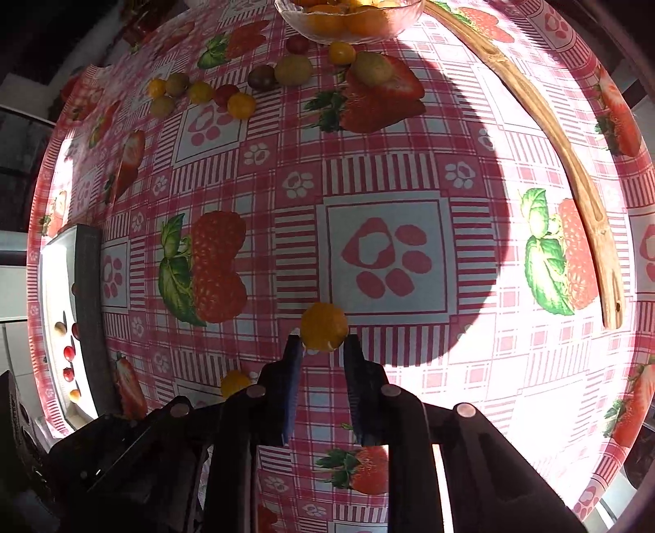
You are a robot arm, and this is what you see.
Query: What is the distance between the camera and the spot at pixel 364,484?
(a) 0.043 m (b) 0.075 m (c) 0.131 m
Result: c
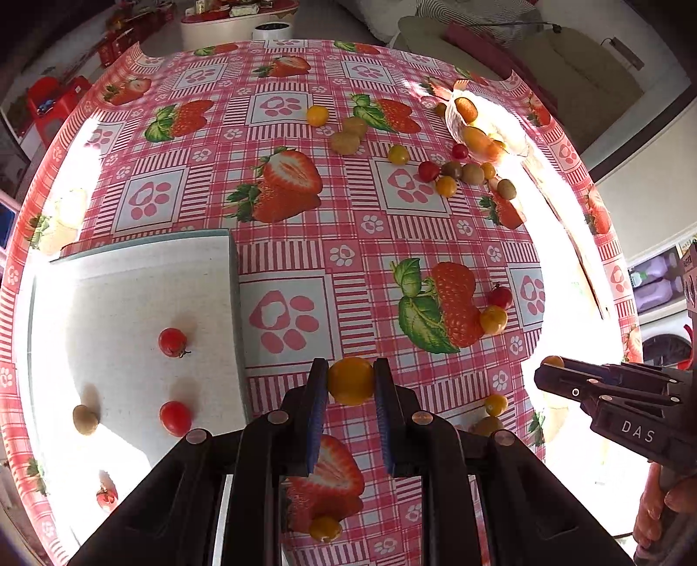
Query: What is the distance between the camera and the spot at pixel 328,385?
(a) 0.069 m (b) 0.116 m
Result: b
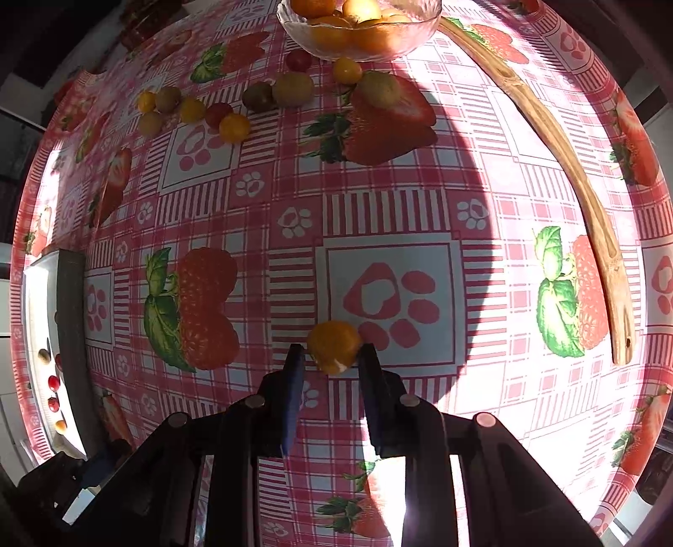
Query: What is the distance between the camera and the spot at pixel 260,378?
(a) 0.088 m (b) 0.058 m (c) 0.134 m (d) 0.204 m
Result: c
